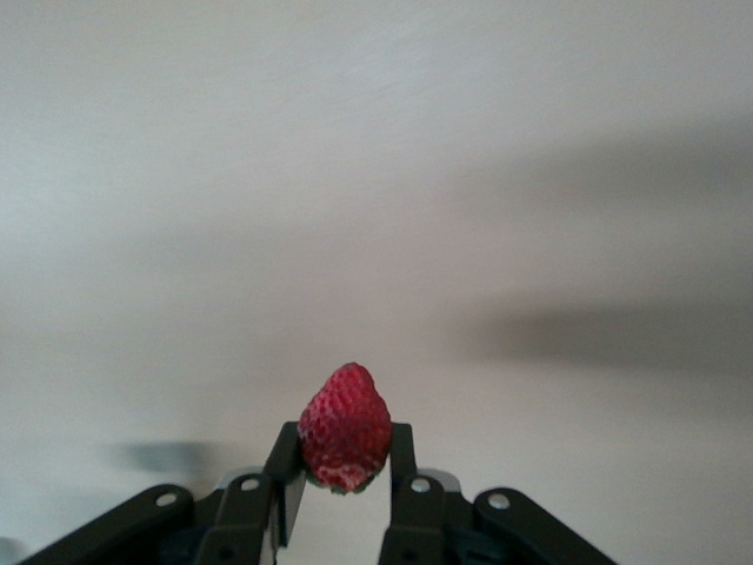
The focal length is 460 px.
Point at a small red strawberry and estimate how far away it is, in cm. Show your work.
Pixel: (344, 424)
Edges: (310, 475), (379, 395)
Span in the image = √((379 - 310)² + (475 - 395)²) = 106 px
Actual span ≈ 3.2 cm
Depth = focal length · actual span / span in the image = 460 · 3.2 / 106 = 13.9 cm
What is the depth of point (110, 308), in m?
0.362
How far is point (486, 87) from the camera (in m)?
0.218
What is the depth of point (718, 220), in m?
0.205
